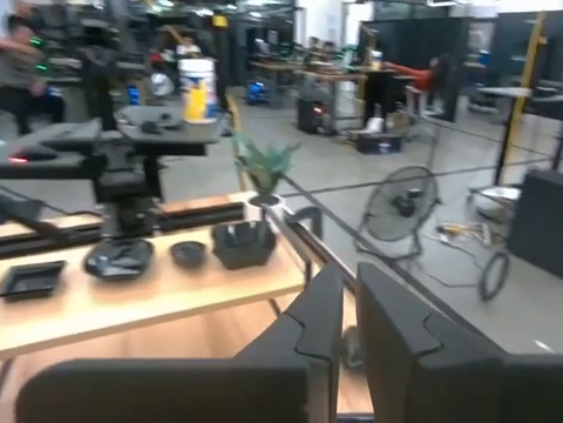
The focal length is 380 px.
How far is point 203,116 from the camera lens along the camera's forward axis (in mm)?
1382

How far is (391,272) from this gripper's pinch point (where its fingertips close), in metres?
2.325

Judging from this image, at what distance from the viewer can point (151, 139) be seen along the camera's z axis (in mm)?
1195

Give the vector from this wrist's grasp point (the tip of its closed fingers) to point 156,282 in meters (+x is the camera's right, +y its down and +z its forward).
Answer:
(-0.178, 0.071, 0.390)

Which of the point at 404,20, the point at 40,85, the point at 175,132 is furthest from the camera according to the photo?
the point at 404,20

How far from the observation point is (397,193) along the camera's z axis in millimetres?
2338

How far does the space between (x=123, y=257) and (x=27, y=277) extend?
0.358 feet

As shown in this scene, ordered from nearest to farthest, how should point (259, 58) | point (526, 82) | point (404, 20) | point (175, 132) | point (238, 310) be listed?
point (238, 310)
point (175, 132)
point (526, 82)
point (404, 20)
point (259, 58)

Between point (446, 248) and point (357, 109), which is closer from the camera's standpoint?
point (446, 248)

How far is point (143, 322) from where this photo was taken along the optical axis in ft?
1.444

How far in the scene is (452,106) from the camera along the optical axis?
14.634 feet

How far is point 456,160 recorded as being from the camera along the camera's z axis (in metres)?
4.367

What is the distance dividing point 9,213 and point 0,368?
0.351m

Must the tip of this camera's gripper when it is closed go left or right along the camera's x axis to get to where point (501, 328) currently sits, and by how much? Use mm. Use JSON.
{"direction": "right", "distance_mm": 1086}

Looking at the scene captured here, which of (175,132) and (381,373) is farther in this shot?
(175,132)

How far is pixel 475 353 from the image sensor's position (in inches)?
2.25

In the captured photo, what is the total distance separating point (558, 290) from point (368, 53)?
3501 mm

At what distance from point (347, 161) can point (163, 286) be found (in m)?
3.990

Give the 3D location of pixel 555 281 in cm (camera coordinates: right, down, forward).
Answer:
(167.0, 42.6, 216.1)

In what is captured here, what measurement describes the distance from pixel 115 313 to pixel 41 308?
8.4cm

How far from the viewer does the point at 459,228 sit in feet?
9.211

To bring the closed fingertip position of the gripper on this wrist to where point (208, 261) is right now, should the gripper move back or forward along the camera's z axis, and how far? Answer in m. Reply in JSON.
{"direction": "forward", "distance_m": 0.435}

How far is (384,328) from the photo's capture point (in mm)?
79

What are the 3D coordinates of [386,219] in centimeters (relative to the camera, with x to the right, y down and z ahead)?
(67.9, 5.0, 240.1)

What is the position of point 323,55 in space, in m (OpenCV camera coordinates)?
(0.627, -2.298, 5.598)

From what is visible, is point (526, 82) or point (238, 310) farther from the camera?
point (526, 82)
